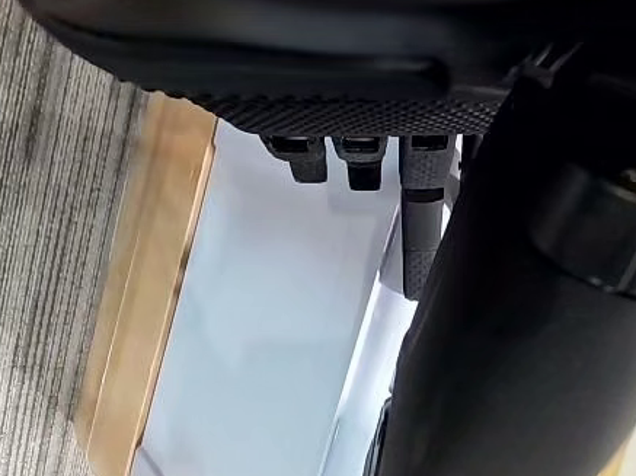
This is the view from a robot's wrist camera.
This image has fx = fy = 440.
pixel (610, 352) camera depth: 0.060 metres
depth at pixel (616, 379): 0.062 metres
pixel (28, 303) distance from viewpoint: 0.559 metres
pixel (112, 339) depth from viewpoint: 0.596 metres
